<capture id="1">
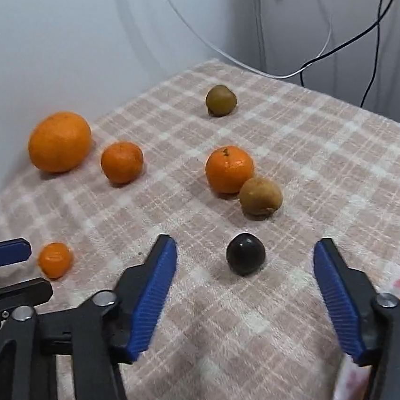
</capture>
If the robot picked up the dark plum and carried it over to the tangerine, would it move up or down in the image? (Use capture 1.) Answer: Up
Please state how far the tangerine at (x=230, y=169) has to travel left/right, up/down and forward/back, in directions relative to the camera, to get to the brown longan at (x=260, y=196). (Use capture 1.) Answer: Right 2.1 cm, down 1.8 cm, back 1.6 cm
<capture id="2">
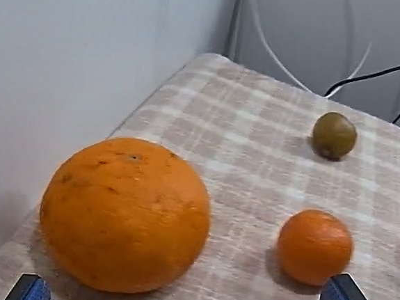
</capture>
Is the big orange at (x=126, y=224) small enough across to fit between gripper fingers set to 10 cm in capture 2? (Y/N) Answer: Y
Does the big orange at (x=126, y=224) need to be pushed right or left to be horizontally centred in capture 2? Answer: Right
